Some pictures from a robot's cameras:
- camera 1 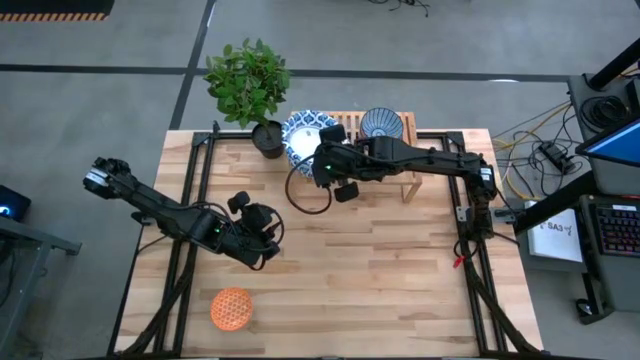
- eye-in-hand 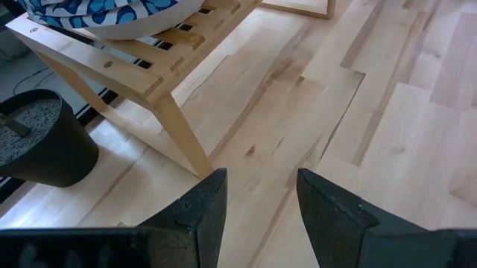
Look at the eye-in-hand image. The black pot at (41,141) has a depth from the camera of 268mm.
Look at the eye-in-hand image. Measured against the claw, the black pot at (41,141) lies left.
